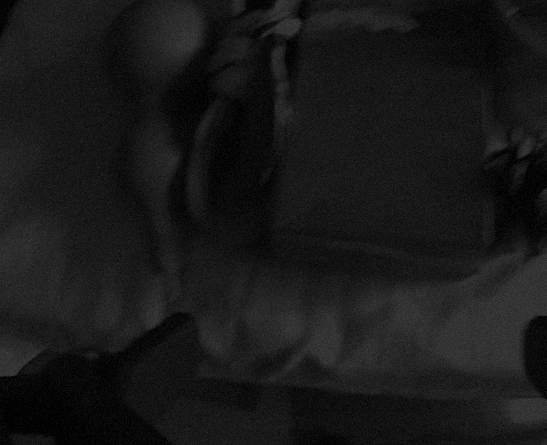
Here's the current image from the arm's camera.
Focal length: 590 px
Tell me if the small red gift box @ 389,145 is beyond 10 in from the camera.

No

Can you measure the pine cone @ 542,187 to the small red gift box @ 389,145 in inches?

2.4 in

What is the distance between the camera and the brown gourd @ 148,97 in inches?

10.0 in

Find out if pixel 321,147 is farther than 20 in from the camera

No

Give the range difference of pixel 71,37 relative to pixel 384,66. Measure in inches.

3.7 in

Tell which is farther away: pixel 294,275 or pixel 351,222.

Pixel 294,275

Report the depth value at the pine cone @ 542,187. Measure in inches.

7.7 in

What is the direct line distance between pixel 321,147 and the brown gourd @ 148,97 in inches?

3.4 in

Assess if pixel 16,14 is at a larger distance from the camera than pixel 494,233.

Yes

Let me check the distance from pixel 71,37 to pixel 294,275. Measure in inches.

7.9 in

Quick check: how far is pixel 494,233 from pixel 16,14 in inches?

12.5 in

